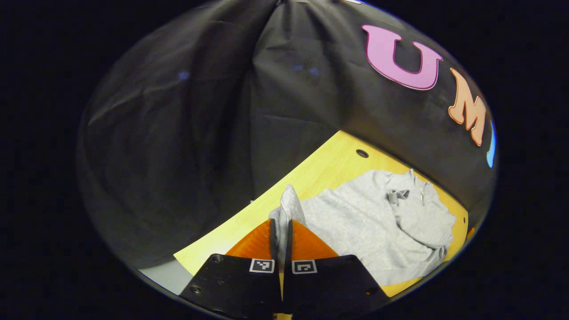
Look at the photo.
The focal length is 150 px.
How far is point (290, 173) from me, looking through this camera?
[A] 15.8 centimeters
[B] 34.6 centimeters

B

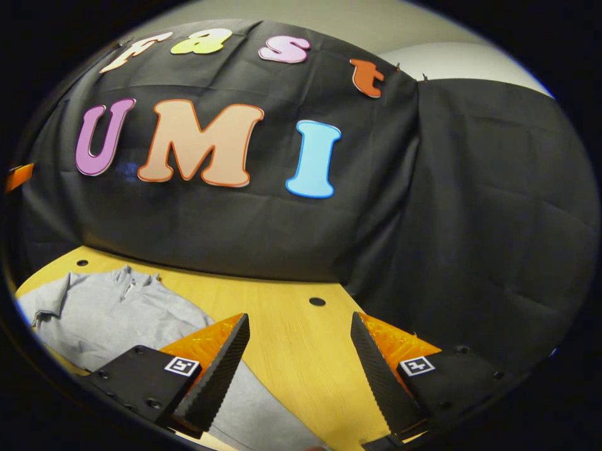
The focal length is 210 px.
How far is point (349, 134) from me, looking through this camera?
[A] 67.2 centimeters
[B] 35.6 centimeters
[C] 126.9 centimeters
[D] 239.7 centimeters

A

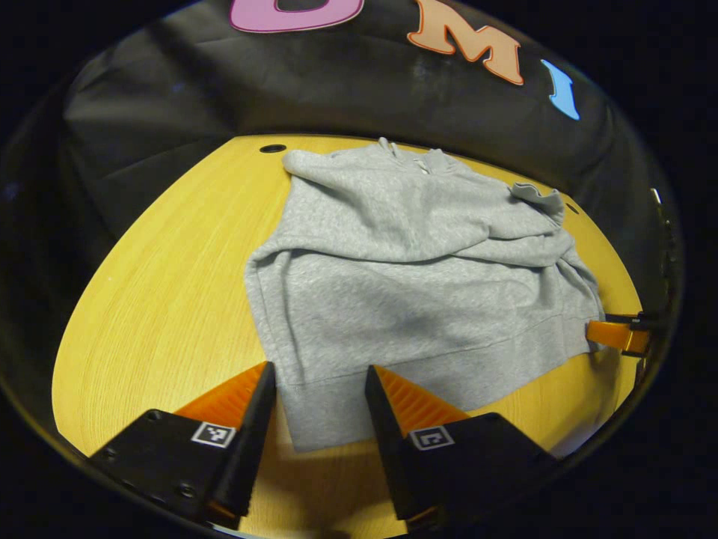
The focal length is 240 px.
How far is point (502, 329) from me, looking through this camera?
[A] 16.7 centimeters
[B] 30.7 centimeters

A

